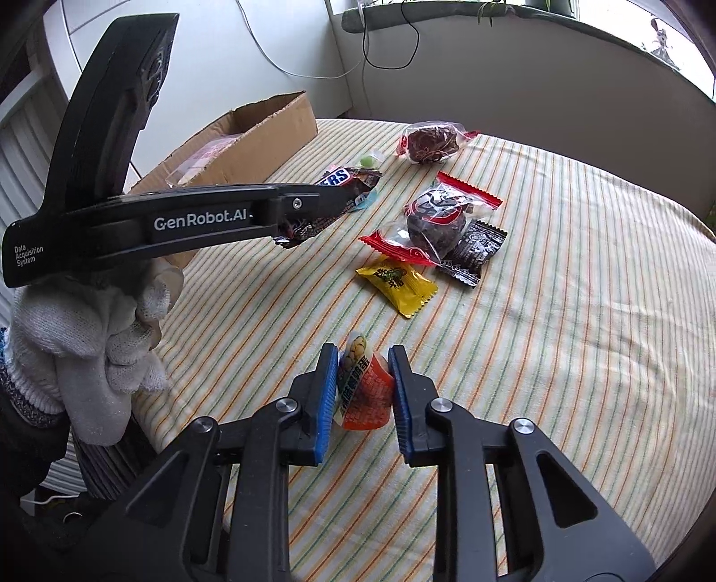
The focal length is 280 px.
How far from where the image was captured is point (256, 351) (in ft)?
0.510

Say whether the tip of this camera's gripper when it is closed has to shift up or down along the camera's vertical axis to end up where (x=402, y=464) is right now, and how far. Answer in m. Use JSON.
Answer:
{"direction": "down", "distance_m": 0.047}

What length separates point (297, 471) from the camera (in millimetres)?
110

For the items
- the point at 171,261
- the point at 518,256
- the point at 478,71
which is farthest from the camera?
the point at 478,71

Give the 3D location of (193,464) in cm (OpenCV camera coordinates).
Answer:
(-4.1, 4.5, 4.7)

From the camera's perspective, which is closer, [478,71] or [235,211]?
[235,211]

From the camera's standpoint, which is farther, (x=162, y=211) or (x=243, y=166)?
(x=243, y=166)

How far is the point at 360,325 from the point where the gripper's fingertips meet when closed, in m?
0.028

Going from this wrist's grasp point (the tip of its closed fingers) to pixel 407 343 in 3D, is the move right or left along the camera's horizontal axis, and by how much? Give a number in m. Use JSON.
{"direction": "right", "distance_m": 0.024}

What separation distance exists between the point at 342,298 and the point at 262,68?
58.2 cm

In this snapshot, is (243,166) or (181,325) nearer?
(181,325)

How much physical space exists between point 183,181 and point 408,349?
0.301 meters

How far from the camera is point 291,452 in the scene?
63 mm

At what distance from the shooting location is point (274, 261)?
7.81 inches

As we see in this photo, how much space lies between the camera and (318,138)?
1.042 ft

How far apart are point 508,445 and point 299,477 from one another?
10.0 cm

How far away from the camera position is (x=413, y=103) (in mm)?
607

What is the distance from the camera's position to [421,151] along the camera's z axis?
22.0cm

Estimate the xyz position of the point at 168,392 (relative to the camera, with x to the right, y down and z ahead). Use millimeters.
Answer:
(-132, 76, 145)

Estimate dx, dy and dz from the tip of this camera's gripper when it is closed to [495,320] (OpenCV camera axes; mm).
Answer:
(74, -15, 10)

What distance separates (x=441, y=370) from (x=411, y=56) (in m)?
0.712

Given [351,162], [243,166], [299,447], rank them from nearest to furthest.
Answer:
[299,447]
[243,166]
[351,162]

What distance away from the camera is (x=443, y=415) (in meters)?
0.071

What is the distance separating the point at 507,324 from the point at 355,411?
0.095 meters

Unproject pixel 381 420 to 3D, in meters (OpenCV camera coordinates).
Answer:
(0.009, 0.055, 0.100)

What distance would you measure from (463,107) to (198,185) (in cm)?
63.0

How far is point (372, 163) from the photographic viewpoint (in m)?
0.243
